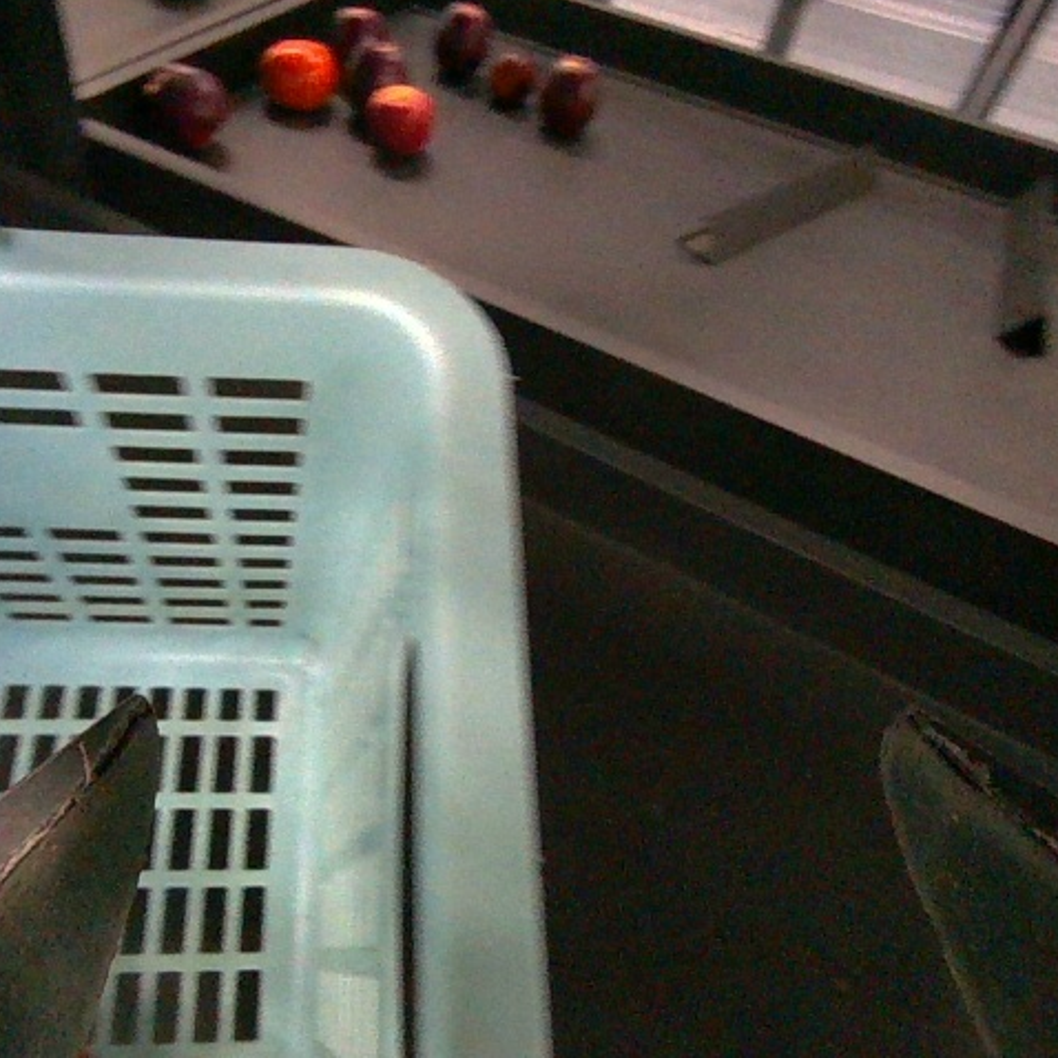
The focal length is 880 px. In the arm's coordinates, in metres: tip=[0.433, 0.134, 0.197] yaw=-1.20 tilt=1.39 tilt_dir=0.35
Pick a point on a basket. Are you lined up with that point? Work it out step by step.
Basket: pixel (60, 472)
Spot straight below the gripper: (448, 935)
Gap right in the image ≈ -0.111 m
Gap up in the image ≈ 0.145 m
Image right, in the arm's axes = (cos(yaw), sin(yaw)) = (cos(-1.20), sin(-1.20)) = (0.362, -0.932)
Image up, in the arm's axes = (-sin(yaw), cos(yaw)) = (0.932, 0.362)
Move = gap right × image right + gap up × image up = -0.111 × (0.362, -0.932) + 0.145 × (0.932, 0.362) = (0.095, 0.156) m
Target = tip + move = (0.433, 0.134) + (0.095, 0.156) = (0.528, 0.290) m
Length of the move = √(0.095² + 0.156²) = 0.183 m
Lined up (within 0.02 m)? 0.183 ≥ 0.02, so no
